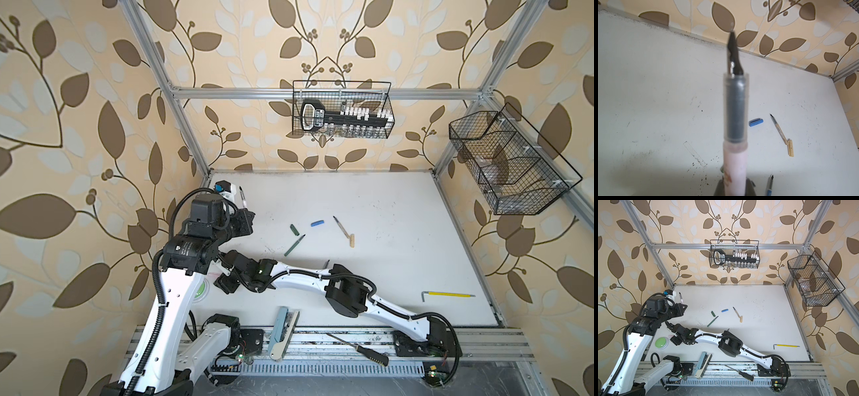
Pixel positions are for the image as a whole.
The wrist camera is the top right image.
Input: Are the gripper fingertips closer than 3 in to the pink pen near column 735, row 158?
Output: yep
